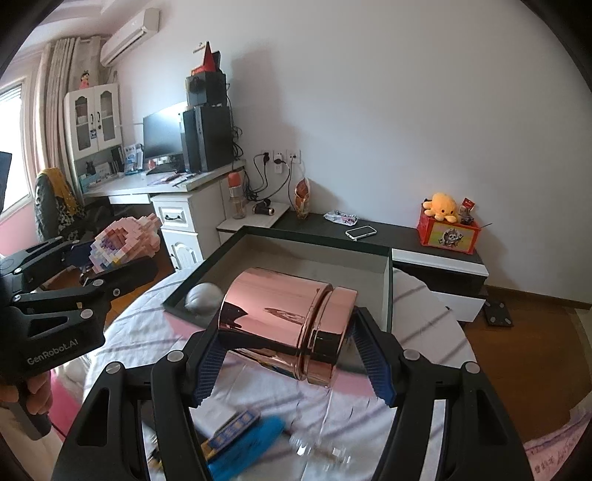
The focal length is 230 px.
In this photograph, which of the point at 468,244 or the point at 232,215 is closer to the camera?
the point at 468,244

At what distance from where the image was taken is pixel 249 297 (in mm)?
97

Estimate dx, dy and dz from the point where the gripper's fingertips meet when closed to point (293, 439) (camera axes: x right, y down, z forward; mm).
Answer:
(1, 147, 40)

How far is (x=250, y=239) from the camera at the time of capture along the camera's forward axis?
0.44 meters

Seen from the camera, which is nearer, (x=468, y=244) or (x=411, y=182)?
(x=468, y=244)

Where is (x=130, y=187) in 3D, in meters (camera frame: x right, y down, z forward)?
(-1.006, -0.414, 1.124)

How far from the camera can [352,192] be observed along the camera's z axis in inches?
48.68

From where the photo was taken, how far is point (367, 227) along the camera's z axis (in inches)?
46.89

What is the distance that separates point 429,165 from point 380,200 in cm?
35.5

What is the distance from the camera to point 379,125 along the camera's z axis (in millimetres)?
991

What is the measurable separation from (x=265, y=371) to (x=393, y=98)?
126.3 cm

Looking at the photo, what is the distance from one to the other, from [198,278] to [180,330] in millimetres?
85

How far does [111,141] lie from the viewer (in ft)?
4.88

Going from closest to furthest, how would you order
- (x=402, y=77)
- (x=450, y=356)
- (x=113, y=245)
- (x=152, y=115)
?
(x=113, y=245), (x=450, y=356), (x=402, y=77), (x=152, y=115)

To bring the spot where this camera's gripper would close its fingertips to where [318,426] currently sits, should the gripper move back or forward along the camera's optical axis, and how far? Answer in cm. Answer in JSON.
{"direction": "forward", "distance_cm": 5.2}

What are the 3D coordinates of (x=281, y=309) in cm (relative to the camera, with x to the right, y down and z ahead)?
(-0.4, 2.3, 9.0)

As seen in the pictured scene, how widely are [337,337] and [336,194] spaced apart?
1271 mm

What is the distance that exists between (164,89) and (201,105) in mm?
785

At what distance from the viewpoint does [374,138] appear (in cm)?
103.7

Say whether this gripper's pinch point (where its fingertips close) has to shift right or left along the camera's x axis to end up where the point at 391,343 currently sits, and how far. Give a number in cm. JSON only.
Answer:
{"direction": "right", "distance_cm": 3.8}

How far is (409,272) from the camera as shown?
0.97m

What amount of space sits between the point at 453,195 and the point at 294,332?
135.2cm

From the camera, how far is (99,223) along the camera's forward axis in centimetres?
139.2

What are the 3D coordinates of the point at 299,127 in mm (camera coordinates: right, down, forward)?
(49, -700, 1135)

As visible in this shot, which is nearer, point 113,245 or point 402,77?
point 113,245

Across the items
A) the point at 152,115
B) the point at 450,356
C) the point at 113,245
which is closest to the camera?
the point at 113,245

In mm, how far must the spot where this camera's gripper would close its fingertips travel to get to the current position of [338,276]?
263
